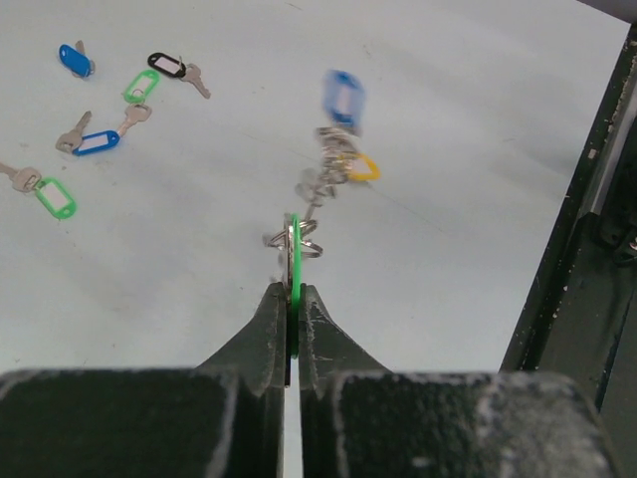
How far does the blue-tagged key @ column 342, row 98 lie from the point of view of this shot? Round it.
49 centimeters
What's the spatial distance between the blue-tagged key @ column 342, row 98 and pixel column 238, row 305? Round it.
26 centimeters
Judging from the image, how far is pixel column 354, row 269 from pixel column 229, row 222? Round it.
13 centimeters
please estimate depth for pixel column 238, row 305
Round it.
38 centimeters
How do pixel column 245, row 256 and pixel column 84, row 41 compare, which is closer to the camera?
pixel column 245, row 256
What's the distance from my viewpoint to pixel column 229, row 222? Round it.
41 centimeters
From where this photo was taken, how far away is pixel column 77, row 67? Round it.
45 centimeters
